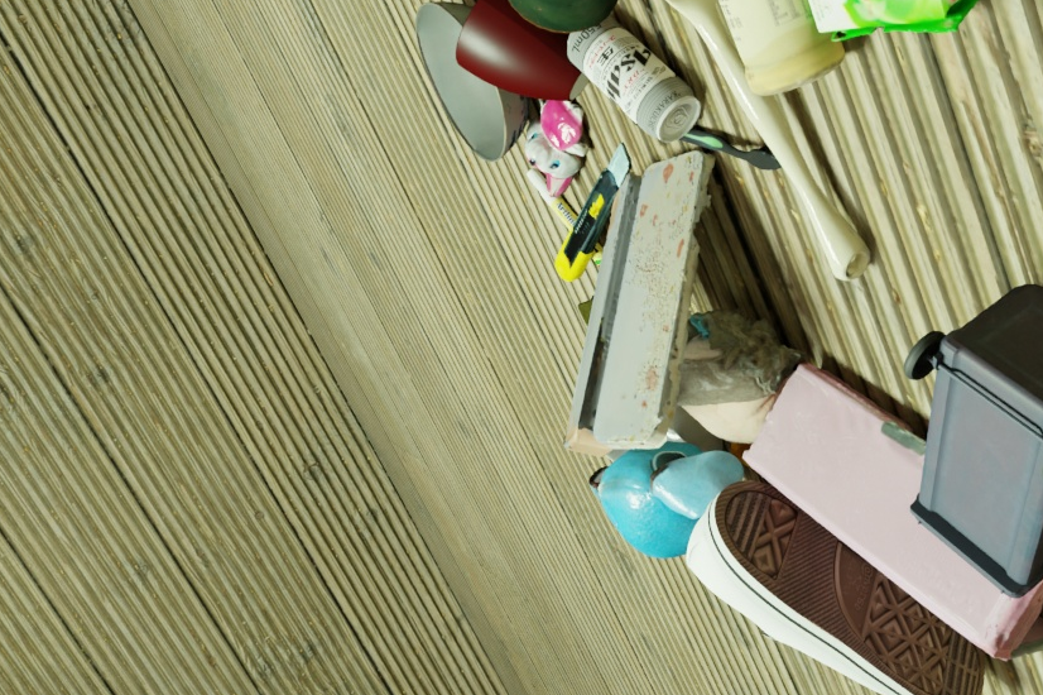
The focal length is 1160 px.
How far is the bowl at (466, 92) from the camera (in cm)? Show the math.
Endpoints: (422, 6), (511, 145)
Physical size ≈ 14.4 cm
Size in the image = √((511 − 422)² + (145 − 6)²) = 165 px
Distance from the camera = focal length × physical size / size in the image = 1160 × 14.4 / 165 = 101.2 cm
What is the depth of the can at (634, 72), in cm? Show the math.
Endpoints: (575, 31), (687, 133)
Physical size ≈ 10.7 cm
Size in the image = √((687 − 575)² + (133 − 31)²) = 151 px
Distance from the camera = focal length × physical size / size in the image = 1160 × 10.7 / 151 = 82.2 cm
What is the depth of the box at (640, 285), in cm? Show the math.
Endpoints: (673, 156), (619, 451)
Physical size ≈ 22.1 cm
Size in the image = √((673 − 619)² + (451 − 156)²) = 300 px
Distance from the camera = focal length × physical size / size in the image = 1160 × 22.1 / 300 = 85.5 cm
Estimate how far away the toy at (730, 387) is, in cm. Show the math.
Endpoints: (737, 311), (738, 444)
Physical size ≈ 10.3 cm
Size in the image = √((738 − 737)² + (444 − 311)²) = 133 px
Distance from the camera = focal length × physical size / size in the image = 1160 × 10.3 / 133 = 89.8 cm
